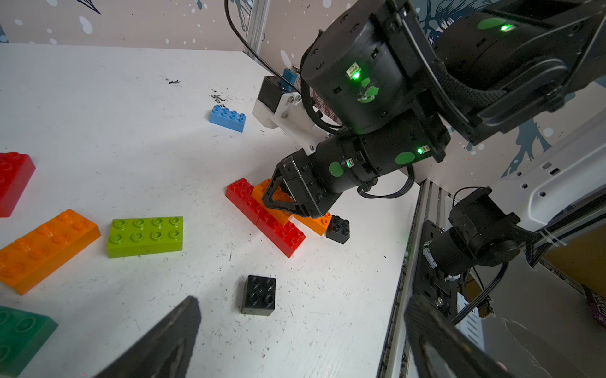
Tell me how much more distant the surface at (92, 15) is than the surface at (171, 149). 94 millimetres.
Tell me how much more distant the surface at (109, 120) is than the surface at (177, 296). 109 millimetres.
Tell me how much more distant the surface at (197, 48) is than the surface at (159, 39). 93 millimetres.
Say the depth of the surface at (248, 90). 563 millimetres.
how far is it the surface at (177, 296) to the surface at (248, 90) 488 millimetres.
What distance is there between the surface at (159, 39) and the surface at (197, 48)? 112 millimetres.
